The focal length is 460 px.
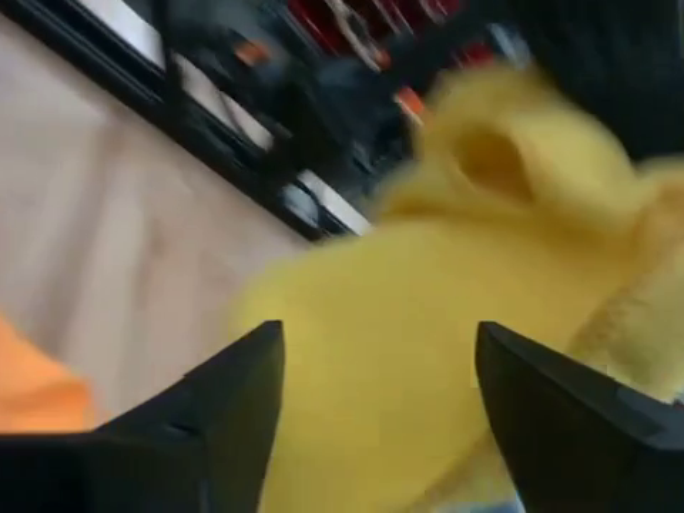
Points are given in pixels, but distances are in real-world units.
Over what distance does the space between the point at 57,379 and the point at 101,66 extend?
31.0 centimetres

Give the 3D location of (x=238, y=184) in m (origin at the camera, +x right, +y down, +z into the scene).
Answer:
(-0.122, -0.085, 0.548)

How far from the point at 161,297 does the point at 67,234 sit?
3.24 inches

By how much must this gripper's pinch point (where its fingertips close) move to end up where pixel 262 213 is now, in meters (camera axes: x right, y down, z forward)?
(-0.107, -0.073, 0.462)

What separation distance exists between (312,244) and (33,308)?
1.293ft

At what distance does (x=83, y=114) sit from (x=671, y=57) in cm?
41.7

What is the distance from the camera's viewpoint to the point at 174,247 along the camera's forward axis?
409 mm

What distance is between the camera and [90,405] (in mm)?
266

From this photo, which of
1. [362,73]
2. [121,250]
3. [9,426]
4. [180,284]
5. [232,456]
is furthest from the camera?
[362,73]

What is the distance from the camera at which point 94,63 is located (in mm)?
422

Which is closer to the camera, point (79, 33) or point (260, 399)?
point (260, 399)

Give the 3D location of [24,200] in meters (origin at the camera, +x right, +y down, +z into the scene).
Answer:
(-0.214, -0.038, 0.308)

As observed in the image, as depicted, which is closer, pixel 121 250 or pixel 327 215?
pixel 121 250

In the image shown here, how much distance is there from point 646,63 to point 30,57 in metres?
0.436

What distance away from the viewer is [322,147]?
518 mm

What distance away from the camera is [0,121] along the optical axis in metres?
0.323

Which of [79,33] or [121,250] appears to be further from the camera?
[79,33]

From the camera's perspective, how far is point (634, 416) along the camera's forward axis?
6.5 centimetres

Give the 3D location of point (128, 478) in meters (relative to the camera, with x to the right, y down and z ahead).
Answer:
(-0.019, 0.019, 0.040)

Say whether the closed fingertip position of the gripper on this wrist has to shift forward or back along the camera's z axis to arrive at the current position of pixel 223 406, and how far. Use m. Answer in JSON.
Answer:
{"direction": "back", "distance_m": 0.045}

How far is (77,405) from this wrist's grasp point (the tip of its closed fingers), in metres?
0.225

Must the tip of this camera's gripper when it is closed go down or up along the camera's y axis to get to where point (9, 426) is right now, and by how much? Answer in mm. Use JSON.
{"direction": "down", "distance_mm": 62}

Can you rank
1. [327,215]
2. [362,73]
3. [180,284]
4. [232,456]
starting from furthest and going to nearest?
[327,215]
[362,73]
[180,284]
[232,456]

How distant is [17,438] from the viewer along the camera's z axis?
0.035 meters

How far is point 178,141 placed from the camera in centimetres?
49.1

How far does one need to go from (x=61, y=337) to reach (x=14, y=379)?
0.185 feet

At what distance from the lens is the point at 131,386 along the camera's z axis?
304 mm
